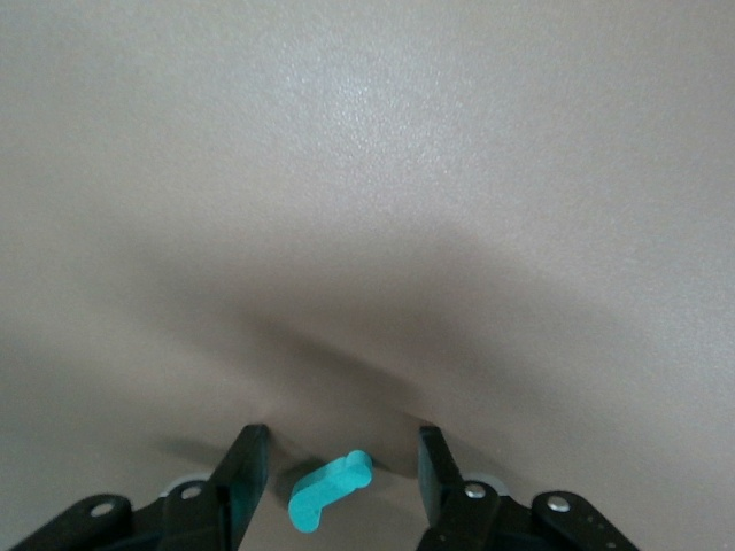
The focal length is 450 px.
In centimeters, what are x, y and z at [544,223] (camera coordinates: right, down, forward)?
(5.5, -1.8, 14.0)

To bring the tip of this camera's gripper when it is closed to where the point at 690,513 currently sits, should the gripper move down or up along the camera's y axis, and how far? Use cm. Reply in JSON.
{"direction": "down", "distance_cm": 1.9}

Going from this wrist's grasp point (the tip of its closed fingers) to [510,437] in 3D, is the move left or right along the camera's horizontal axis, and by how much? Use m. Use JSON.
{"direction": "right", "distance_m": 0.058}

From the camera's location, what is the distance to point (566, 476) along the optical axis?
0.15 meters

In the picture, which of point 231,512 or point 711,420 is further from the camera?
point 711,420

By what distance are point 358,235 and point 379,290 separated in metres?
0.02

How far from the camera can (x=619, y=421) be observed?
0.491 feet

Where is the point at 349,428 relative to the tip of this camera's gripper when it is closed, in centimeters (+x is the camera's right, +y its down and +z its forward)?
(0.3, -1.2, -1.3)

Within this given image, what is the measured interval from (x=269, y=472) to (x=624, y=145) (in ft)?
0.52

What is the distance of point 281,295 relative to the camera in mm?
144

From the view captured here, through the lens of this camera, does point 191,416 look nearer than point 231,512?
No

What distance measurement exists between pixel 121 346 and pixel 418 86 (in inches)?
5.03

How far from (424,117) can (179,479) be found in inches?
5.75

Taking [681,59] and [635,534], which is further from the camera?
[635,534]

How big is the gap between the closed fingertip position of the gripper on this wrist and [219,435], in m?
0.04

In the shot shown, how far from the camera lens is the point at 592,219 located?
0.14 meters

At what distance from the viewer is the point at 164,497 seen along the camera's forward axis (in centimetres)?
11.3

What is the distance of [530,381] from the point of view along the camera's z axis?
0.15 m

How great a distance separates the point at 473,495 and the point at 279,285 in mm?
83

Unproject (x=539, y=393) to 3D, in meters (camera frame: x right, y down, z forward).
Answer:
(0.056, 0.038, 0.148)

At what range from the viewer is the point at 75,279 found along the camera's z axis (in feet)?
0.47

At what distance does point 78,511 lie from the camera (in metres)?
0.10

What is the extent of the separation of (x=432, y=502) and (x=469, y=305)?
6.0cm

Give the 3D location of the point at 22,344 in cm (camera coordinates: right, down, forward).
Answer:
(-11.7, 2.2, 14.8)

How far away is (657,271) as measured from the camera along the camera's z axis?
0.14m
